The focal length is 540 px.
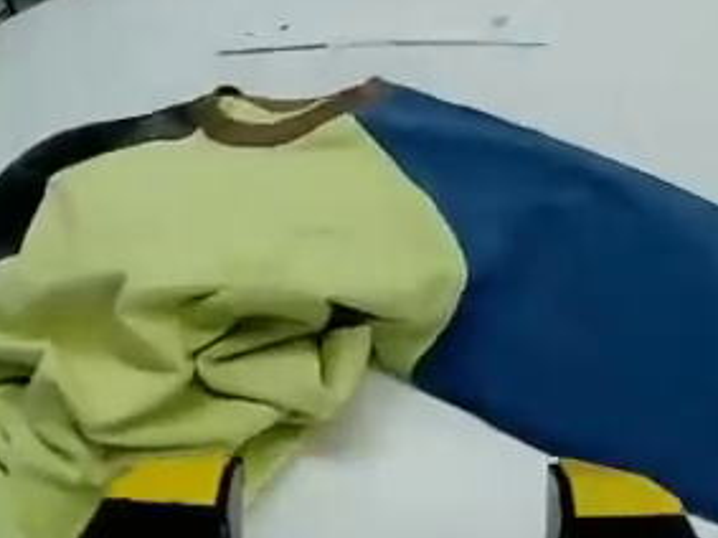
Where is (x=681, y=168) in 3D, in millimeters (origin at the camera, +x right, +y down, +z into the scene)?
(154, -45, 219)

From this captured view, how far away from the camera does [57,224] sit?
0.904 ft

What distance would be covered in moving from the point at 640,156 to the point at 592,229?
0.063m

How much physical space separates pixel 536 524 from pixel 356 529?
0.055m

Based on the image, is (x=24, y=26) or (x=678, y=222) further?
(x=24, y=26)

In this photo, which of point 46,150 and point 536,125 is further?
point 46,150

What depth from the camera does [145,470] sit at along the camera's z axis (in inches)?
3.85

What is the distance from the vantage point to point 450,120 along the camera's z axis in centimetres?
28.2

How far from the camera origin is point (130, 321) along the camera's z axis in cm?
17.1

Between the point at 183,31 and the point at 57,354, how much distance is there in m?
0.503

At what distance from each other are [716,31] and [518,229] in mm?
258

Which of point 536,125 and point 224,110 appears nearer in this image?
point 536,125

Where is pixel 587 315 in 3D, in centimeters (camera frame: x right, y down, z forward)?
(8.1, 1.8, 17.9)

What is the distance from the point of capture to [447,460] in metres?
0.162

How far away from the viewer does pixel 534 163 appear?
0.793 feet

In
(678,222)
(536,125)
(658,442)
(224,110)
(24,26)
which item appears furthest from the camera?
(24,26)

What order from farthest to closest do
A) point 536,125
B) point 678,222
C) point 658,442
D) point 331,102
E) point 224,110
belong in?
point 224,110, point 331,102, point 536,125, point 678,222, point 658,442

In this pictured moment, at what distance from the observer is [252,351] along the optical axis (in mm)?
184

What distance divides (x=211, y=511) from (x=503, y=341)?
12.3cm

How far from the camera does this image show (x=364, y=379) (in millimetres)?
191

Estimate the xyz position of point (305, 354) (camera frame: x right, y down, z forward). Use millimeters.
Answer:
(-18, 29, 177)

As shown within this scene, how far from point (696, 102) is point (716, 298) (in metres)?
0.145

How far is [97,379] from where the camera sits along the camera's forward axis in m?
0.170
